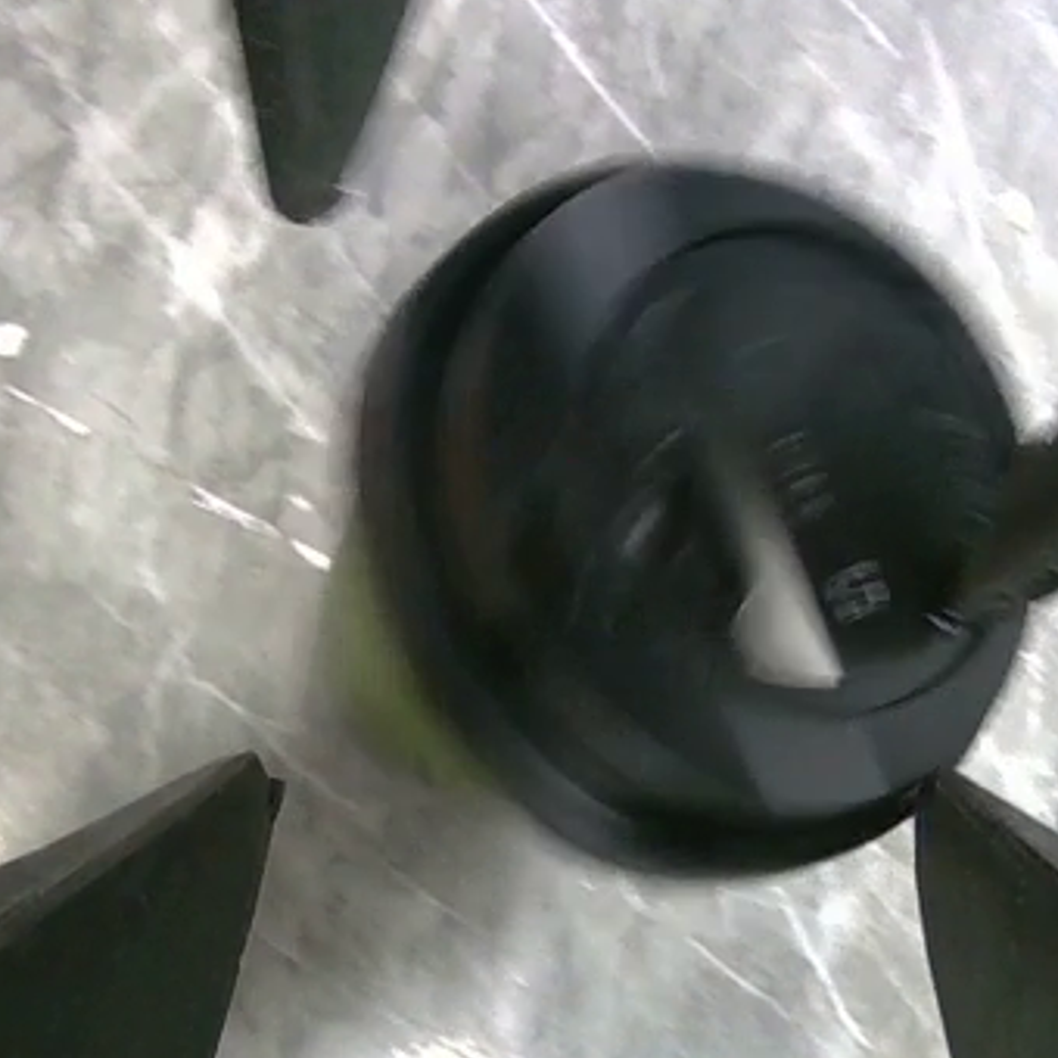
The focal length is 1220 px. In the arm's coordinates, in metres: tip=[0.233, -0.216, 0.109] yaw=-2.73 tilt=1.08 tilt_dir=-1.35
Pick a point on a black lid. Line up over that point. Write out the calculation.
Black lid: pixel (692, 465)
Spot straight below the gripper: (588, 790)
Offset right in the picture ≈ 0.004 m
Offset up in the picture ≈ 0.035 m
Picture right, in the arm's axes = (cos(yaw), sin(yaw)) = (cos(-2.73), sin(-2.73)) = (-0.916, -0.400)
Picture up, in the arm's axes = (-sin(yaw), cos(yaw)) = (0.400, -0.916)
Move = offset right × picture right + offset up × picture up = 0.004 × (-0.916, -0.400) + 0.035 × (0.400, -0.916) = (0.010, -0.034) m
Goal = tip + move = (0.233, -0.216) + (0.010, -0.034) = (0.243, -0.250) m
Distance to move = √(0.010² + (-0.034)²) = 0.035 m
Lined up before moving (within 0.02 m)? 0.035 ≥ 0.02, so no
